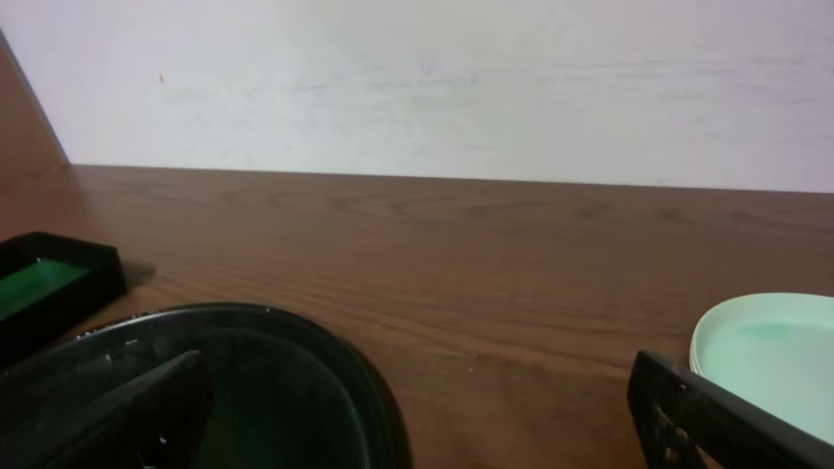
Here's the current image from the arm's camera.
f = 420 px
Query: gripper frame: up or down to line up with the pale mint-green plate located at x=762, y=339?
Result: Down.
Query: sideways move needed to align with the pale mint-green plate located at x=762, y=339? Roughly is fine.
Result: Right: 25 cm.
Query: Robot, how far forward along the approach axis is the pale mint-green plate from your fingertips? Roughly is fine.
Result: 17 cm.
